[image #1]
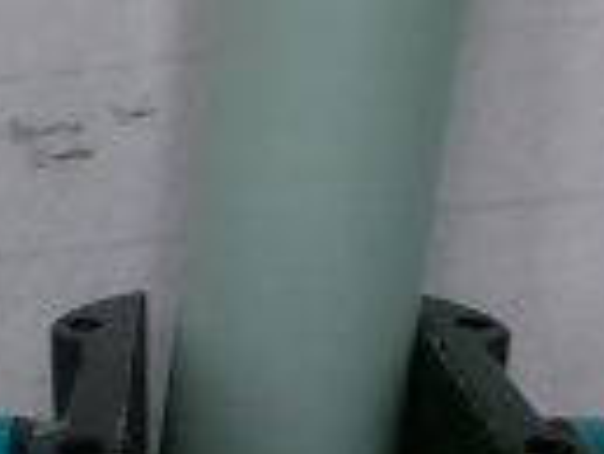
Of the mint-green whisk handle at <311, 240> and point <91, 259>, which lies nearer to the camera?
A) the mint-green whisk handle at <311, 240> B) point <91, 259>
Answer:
A
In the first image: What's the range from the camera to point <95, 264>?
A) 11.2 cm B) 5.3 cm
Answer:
A
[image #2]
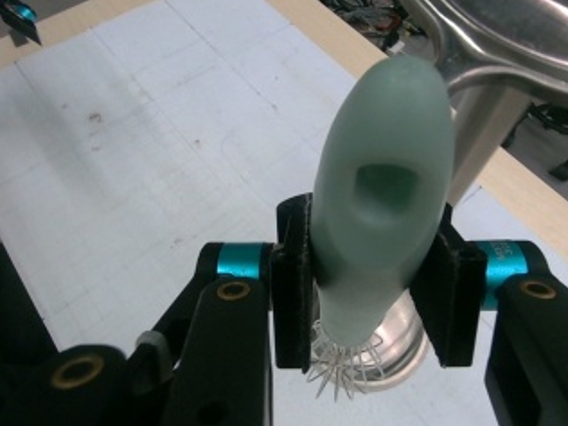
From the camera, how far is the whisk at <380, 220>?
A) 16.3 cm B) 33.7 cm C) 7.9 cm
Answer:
C
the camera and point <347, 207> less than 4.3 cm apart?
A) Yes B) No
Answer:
B
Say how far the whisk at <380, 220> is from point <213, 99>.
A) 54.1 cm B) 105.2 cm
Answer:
A
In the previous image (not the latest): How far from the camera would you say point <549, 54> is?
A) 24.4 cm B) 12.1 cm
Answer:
B
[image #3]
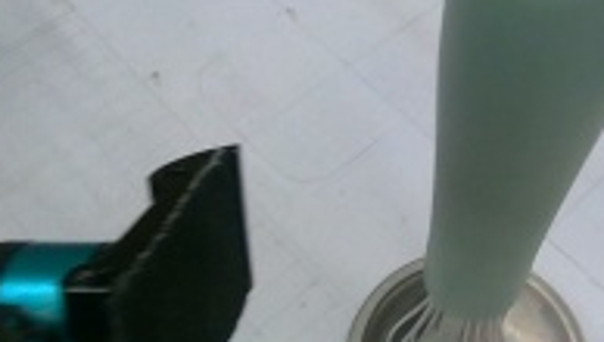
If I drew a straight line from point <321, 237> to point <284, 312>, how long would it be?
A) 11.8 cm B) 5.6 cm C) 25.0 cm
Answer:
B
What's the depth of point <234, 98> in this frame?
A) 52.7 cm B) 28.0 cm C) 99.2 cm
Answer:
A
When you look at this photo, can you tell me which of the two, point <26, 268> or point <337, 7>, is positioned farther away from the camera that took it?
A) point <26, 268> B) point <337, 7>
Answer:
B
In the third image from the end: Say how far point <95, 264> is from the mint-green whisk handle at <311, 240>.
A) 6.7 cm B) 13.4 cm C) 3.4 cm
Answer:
C
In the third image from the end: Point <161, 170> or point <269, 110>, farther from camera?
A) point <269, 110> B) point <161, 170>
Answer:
B
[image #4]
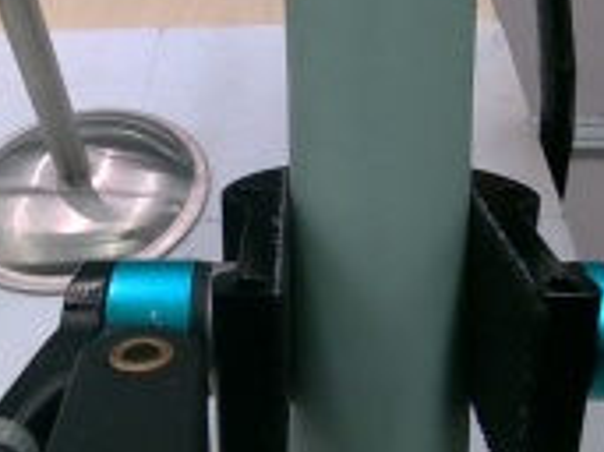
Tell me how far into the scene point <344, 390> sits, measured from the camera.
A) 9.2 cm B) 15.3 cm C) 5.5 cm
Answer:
A
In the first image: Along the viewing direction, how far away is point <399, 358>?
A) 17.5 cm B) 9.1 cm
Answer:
B
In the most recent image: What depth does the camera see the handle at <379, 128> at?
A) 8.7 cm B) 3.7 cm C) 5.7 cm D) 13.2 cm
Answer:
A
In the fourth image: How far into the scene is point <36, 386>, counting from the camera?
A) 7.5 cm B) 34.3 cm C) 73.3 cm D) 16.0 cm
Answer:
A
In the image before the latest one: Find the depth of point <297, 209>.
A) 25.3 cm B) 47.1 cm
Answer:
B
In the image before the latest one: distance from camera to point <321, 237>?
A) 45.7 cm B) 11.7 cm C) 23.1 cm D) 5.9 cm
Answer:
A
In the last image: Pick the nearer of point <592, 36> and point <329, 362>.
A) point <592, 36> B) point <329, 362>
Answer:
B
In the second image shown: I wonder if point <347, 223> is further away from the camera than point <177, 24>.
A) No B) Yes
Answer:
A
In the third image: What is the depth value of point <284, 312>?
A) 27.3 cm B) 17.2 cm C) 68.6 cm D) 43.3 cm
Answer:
D
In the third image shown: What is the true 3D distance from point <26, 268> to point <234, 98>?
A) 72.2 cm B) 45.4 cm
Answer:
B
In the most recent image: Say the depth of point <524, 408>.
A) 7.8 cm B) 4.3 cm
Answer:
A
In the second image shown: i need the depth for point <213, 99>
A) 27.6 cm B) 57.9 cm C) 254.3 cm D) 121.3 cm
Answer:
B
